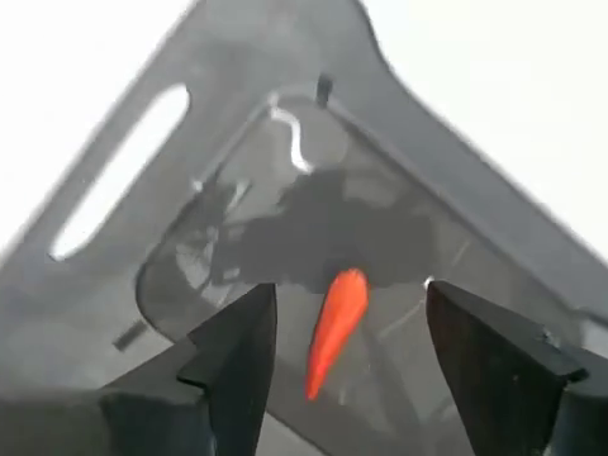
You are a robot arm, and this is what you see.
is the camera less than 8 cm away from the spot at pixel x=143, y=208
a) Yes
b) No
b
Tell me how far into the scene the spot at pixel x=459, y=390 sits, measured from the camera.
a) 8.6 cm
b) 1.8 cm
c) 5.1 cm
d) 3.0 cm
a
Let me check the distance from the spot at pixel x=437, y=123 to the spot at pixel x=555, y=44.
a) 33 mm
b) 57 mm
b
